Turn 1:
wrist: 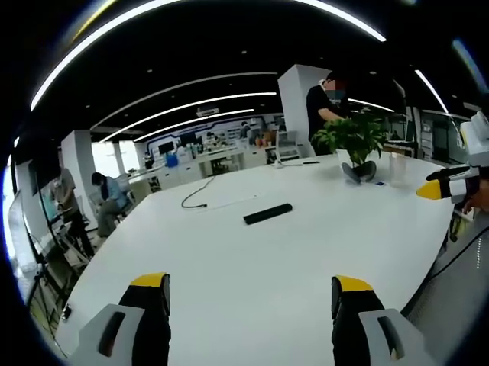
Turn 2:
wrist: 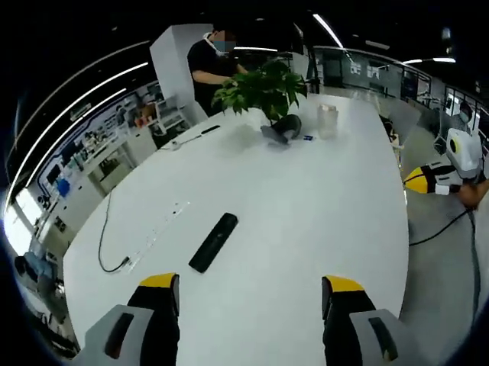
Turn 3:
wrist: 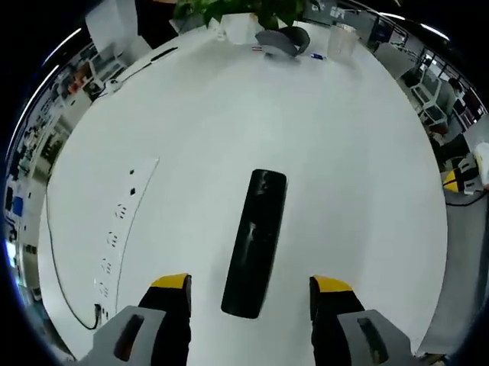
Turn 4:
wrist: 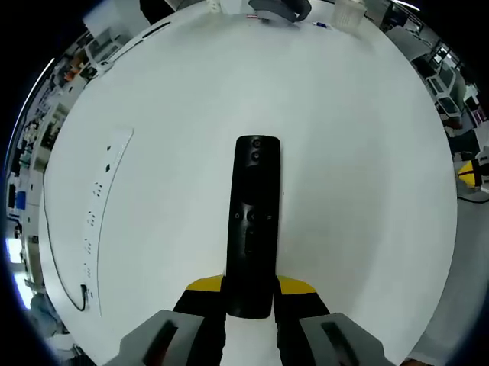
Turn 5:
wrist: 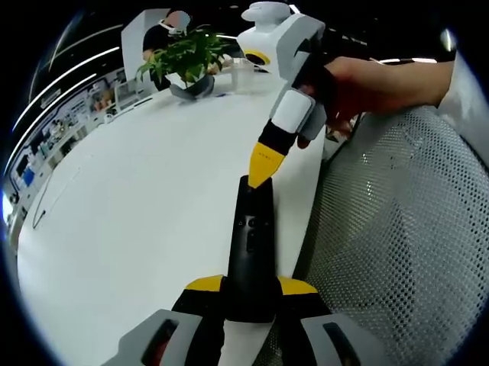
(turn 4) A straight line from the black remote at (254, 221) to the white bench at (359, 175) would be 117 millimeters long.
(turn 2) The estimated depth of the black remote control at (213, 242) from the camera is 325 millimeters.
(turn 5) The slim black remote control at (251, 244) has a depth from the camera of 124 millimeters.
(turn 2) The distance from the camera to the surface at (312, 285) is 237 millimeters.
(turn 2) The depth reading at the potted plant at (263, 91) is 492 millimeters.
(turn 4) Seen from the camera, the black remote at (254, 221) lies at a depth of 109 millimeters.
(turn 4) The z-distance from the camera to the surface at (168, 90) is 169 millimeters.
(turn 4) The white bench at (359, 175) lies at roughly 137 millimeters from the camera.
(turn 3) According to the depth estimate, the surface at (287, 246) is 155 millimeters from the camera.
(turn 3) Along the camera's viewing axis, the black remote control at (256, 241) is 146 millimeters out.
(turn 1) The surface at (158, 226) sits 527 millimeters from the camera.
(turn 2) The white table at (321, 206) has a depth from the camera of 353 millimeters.
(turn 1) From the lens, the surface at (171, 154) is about 3179 millimeters away.
